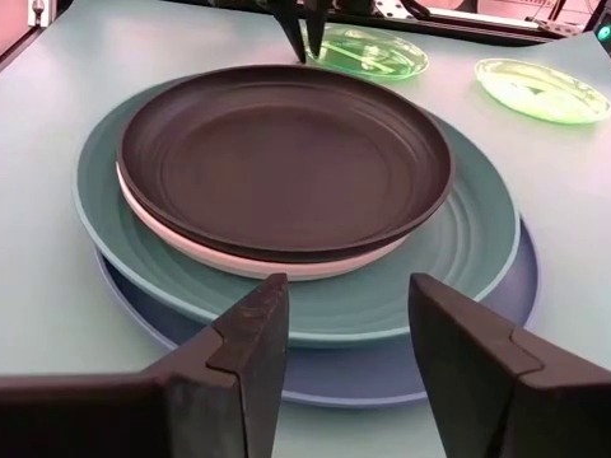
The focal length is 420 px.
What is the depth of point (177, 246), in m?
0.208
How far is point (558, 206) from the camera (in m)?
0.335
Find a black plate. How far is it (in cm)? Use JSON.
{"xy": [289, 164], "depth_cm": 27.1}
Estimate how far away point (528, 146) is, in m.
0.402
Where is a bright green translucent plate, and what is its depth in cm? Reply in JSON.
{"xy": [535, 89], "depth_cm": 49.8}
